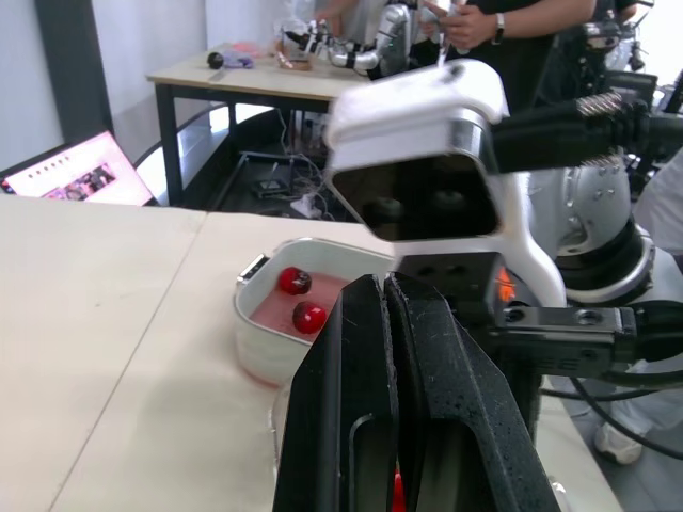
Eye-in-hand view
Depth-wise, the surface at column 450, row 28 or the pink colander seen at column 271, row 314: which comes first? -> From the camera's viewpoint, the closer of the surface at column 450, row 28 and the pink colander seen at column 271, row 314 is the pink colander seen at column 271, row 314.
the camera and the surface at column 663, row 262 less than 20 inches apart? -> Yes
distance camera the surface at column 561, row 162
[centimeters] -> In this image, the depth of the surface at column 561, row 162 is roughly 10.4 centimeters.
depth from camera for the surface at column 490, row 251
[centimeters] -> The surface at column 490, row 251 sits 13.4 centimeters from the camera.
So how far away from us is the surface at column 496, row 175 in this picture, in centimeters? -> Relative to the camera, the surface at column 496, row 175 sits at a depth of 11.2 centimeters.
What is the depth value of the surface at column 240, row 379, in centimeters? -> From the lens, the surface at column 240, row 379 is about 35.9 centimeters away.
